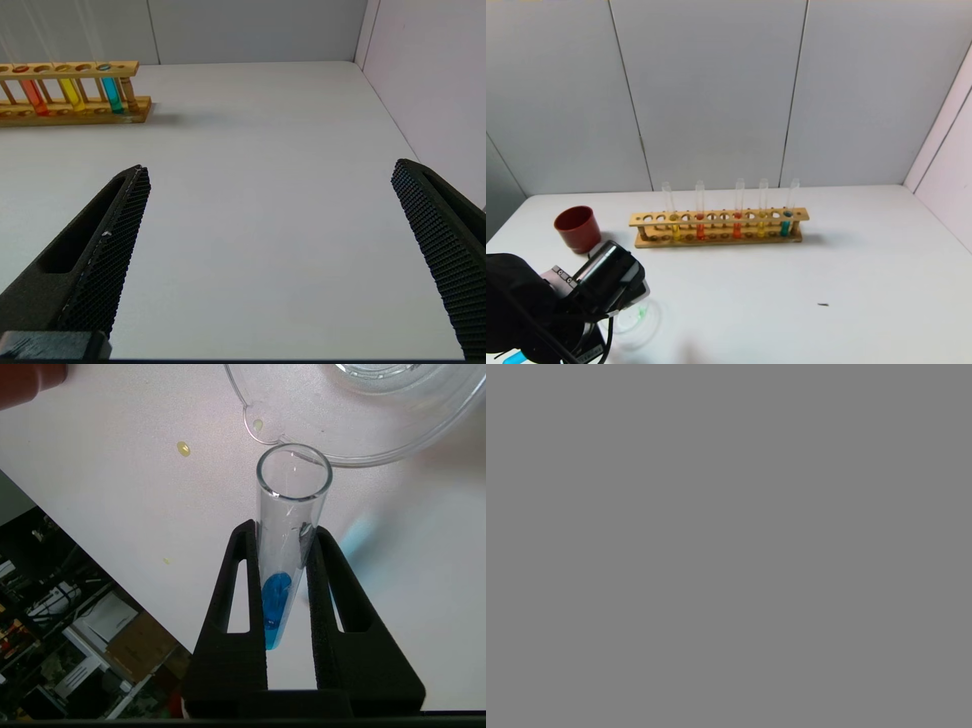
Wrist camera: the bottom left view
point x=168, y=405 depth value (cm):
21
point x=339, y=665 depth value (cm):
7
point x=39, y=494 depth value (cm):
43
